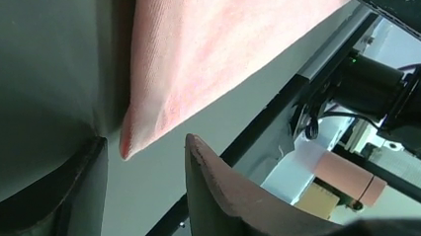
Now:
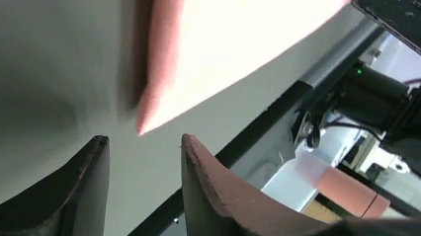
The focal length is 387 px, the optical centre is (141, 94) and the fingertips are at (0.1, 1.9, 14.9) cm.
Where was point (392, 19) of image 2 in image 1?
[392, 6]
